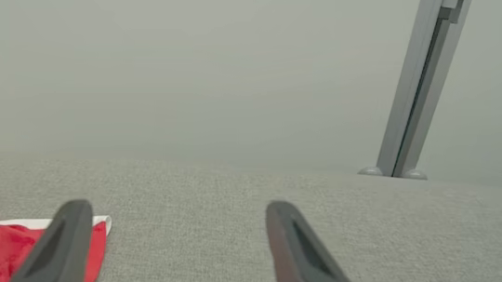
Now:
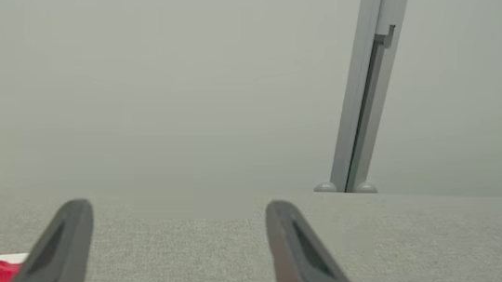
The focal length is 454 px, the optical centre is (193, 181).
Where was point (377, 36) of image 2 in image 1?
[443, 10]
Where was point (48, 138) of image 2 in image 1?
[81, 102]
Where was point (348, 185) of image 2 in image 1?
[396, 170]
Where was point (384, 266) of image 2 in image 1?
[445, 262]
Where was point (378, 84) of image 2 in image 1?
[439, 62]
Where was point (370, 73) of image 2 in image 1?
[430, 49]
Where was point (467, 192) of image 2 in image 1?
out of view
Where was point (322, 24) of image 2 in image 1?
out of view
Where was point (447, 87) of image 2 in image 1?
out of view
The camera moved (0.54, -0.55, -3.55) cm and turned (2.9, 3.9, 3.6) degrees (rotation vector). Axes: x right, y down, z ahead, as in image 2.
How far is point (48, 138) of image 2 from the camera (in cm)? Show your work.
Match in image 1: (81, 102)
Lens distortion: small
With the camera's turn undone = (81, 102) rotated by (-2.9, -3.9, -3.6) degrees = (44, 132)
Disparity in y = 132 - 138 = -6 px, too small to triangulate
Depth ~ 75.3 cm
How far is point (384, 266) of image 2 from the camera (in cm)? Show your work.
Match in image 1: (445, 262)
Lens distortion: small
With the camera's turn undone = (445, 262) rotated by (-2.9, -3.9, -3.6) degrees = (413, 268)
Disparity in x = 413 - 384 = 29 px
Pixels from centre = 413 - 193 = 220 px
Depth = (focal length * move right - pixels from centre * move ahead) / disparity = (454 * 0.54 - 220 * (-3.55)) / 29 = (245.16 - (-781)) / 29 = 1026.16 / 29 = 35.4 cm
